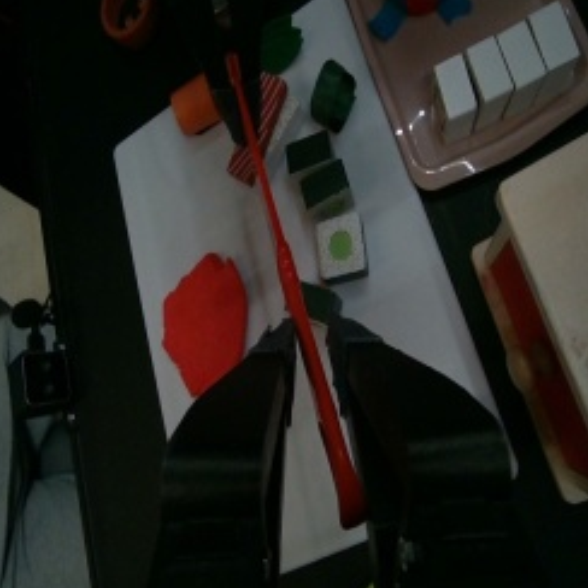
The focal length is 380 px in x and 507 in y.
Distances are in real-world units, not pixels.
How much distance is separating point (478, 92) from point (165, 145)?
0.936 feet

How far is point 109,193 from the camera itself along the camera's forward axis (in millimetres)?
395

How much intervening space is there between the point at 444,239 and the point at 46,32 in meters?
0.501

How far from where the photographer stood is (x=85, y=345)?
37.9cm

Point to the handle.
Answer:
(338,463)

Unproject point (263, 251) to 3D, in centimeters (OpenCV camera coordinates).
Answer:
(-2.6, -2.8, 33.3)

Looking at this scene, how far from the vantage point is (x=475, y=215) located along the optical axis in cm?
29.6

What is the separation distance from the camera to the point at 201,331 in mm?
332

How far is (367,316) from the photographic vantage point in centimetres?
30.4

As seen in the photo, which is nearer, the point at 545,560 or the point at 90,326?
the point at 545,560

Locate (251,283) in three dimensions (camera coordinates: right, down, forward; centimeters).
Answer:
(-3.7, -0.7, 33.3)

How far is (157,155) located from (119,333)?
0.139 metres

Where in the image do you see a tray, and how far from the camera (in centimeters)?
(413, 87), 31.6 centimeters

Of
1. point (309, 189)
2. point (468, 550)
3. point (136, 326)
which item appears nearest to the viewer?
point (468, 550)

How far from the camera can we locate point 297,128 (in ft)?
1.097

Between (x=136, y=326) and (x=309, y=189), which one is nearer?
(x=309, y=189)

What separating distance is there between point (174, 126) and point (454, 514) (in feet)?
1.239

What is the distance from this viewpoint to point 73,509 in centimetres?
55.7

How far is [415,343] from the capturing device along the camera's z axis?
293 mm
